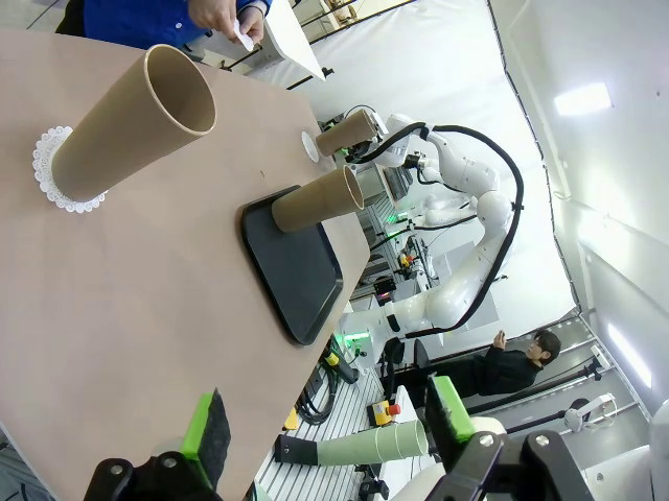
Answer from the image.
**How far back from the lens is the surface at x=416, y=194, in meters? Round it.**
2.93 meters

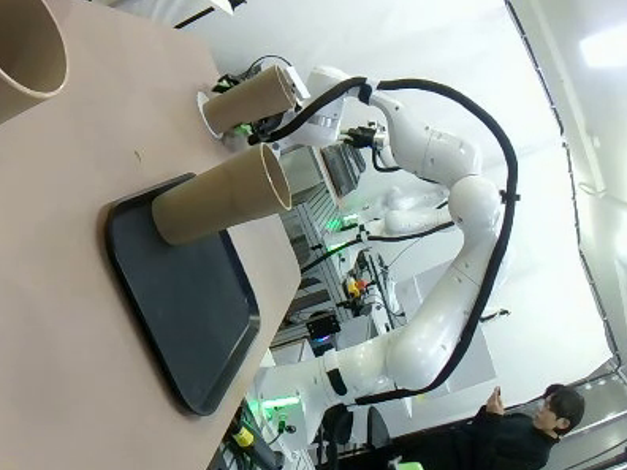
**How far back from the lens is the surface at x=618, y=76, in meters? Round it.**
3.07 meters

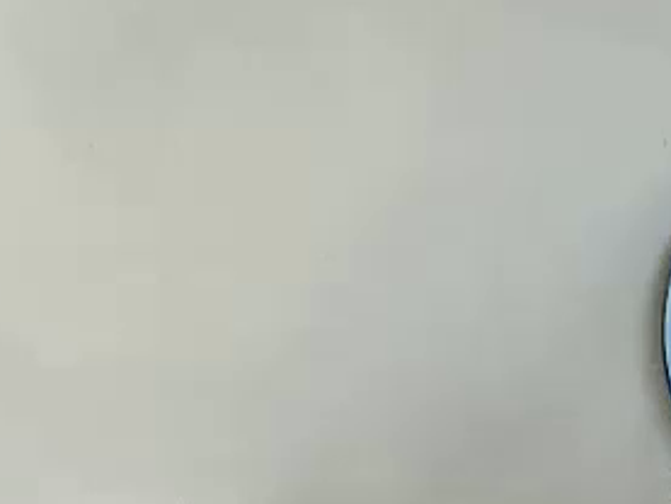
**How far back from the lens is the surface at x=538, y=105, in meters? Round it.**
0.24 meters

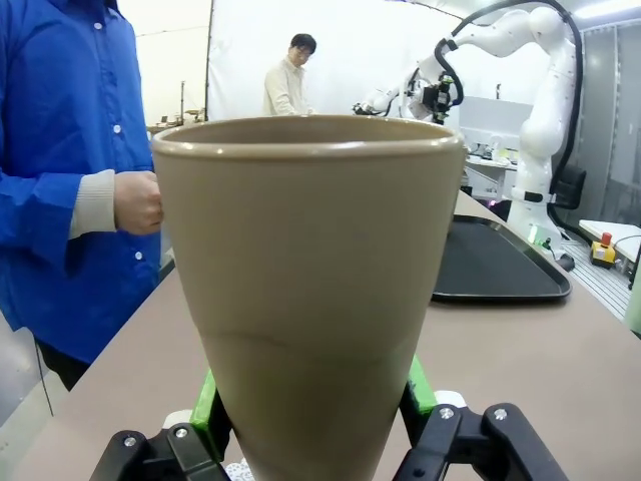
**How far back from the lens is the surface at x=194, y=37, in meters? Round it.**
4.22 meters

